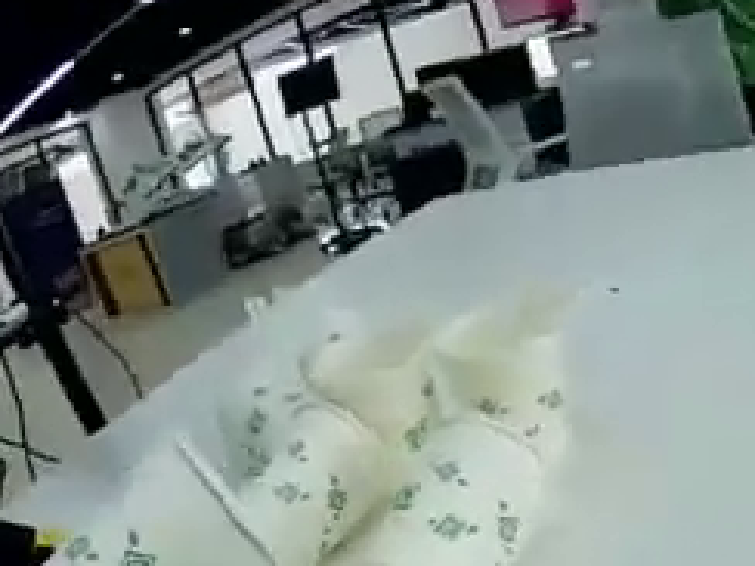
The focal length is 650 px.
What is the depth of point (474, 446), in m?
0.283
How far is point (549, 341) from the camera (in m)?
0.333
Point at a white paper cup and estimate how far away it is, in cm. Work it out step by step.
Location: (453, 536)
Edges: (391, 503), (513, 564)
Size in the image = √((513 − 391)² + (564 − 503)²) = 136 px
Physical size ≈ 5.8 cm
Depth = focal length × physical size / size in the image = 650 × 5.8 / 136 = 27.7 cm
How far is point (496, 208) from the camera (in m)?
1.064
